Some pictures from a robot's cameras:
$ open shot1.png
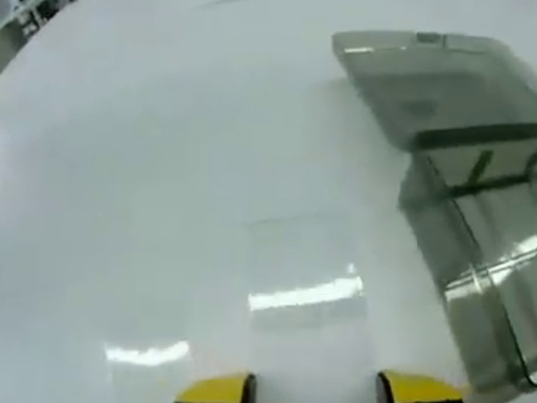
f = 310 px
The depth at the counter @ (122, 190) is 8 in.
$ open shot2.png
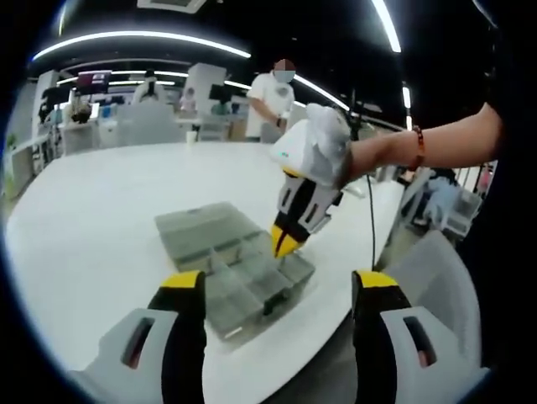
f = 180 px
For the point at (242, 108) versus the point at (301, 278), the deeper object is the point at (242, 108).
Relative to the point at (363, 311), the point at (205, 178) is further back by 20 in.
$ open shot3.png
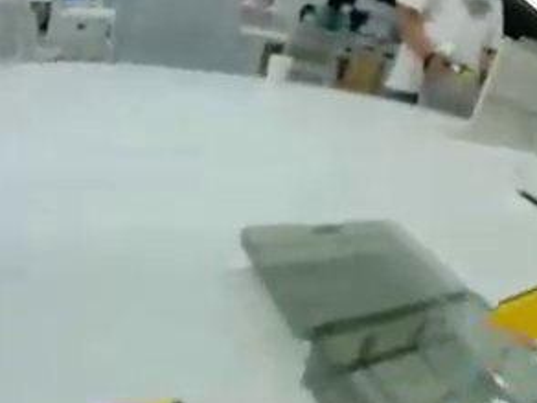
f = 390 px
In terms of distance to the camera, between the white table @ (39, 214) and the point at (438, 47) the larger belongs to the point at (438, 47).
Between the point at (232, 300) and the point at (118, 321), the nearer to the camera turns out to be the point at (118, 321).
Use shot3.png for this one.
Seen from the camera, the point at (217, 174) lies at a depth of 20 in.
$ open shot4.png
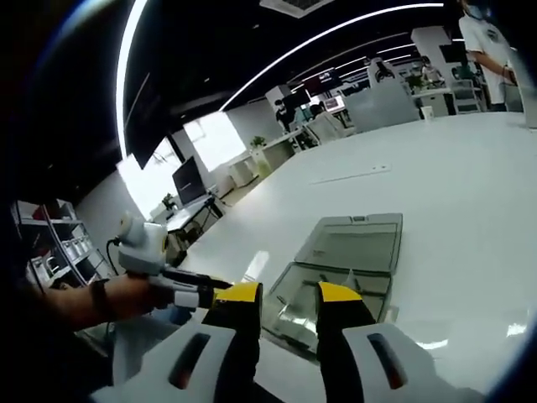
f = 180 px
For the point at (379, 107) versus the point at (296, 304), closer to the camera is the point at (296, 304).
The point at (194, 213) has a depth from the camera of 31 in.
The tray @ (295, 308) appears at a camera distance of 10 in.
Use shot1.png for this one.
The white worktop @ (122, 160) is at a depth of 9 in.
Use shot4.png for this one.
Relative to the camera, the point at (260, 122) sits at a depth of 229 in.
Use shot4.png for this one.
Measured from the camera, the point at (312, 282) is 11 in away.
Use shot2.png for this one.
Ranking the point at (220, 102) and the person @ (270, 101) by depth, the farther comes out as the point at (220, 102).
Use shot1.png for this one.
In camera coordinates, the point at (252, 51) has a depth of 11 in.
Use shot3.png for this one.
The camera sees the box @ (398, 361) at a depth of 11 in.
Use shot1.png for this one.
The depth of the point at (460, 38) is 8 in.
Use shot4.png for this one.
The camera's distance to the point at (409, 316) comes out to 6 in.
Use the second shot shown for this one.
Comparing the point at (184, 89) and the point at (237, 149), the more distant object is the point at (184, 89).
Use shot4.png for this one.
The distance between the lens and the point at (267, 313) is 9 in.
